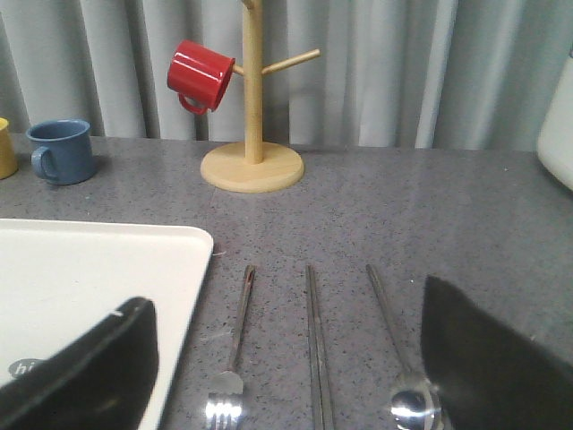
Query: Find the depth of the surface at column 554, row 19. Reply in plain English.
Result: I'd say 61.5 centimeters.
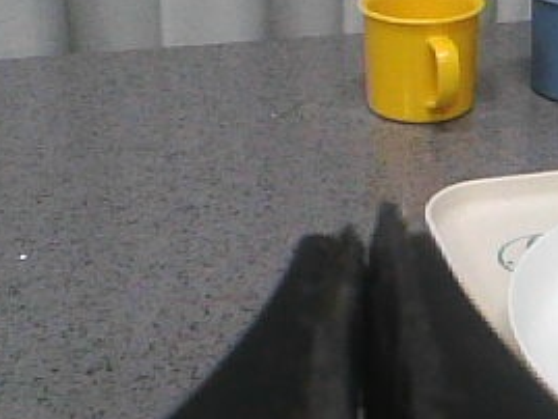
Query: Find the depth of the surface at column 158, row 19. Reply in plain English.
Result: I'd say 76.9 centimeters.
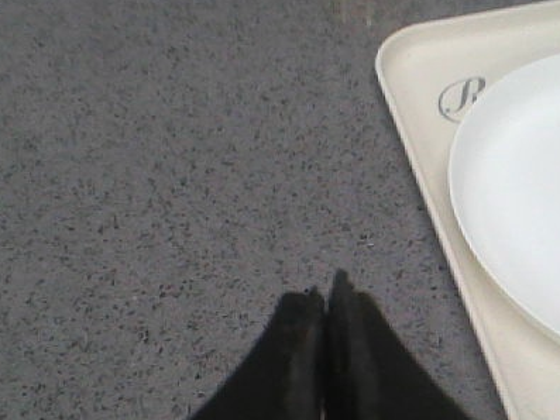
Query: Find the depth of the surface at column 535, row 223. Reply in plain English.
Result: I'd say 31.1 centimeters.
